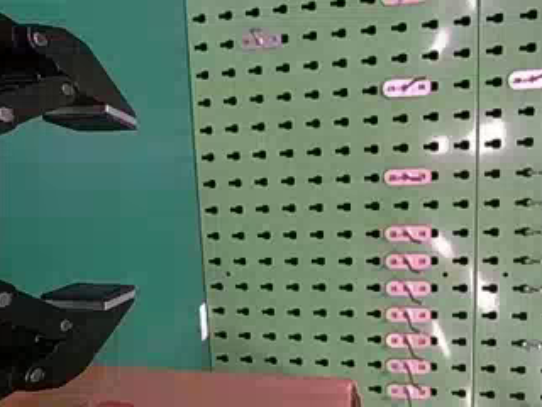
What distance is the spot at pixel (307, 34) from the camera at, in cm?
59.0
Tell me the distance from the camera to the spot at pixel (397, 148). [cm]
58.6
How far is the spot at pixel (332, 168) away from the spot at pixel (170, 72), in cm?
32.2
